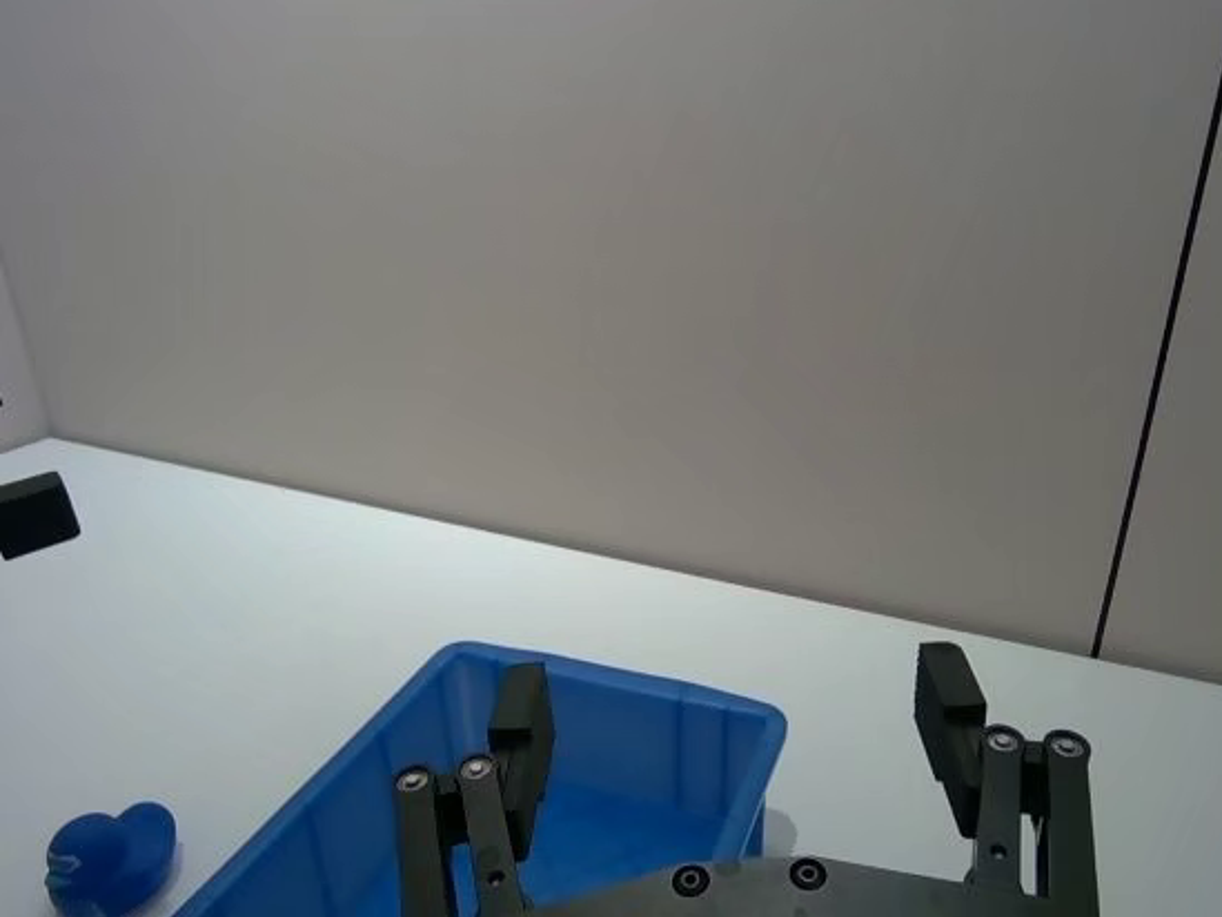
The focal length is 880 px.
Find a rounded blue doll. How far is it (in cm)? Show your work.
Location: (110, 860)
Edge pixels: (102, 812), (122, 915)
Apparent span = √((122 − 102)² + (915 − 812)²) = 105 px
Real span ≈ 4.4 cm
Depth = focal length × real span ÷ apparent span = 880 × 4.4 ÷ 105 = 36.9 cm
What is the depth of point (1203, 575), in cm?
52.0
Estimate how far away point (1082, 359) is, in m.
0.502
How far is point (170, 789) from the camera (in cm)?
44.5
